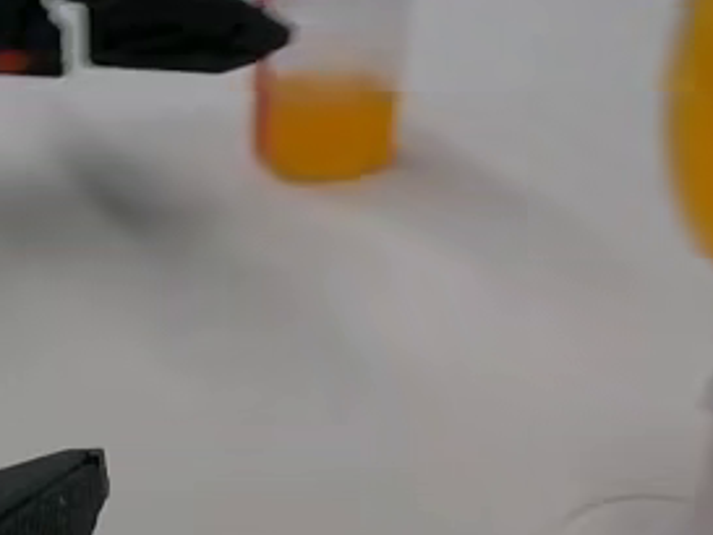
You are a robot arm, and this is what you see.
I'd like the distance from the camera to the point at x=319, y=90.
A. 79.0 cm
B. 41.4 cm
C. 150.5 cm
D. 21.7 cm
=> B.
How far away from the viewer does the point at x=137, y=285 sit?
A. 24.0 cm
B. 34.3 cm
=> B.
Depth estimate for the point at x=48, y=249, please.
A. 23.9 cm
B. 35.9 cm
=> B.
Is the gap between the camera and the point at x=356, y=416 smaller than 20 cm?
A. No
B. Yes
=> A.
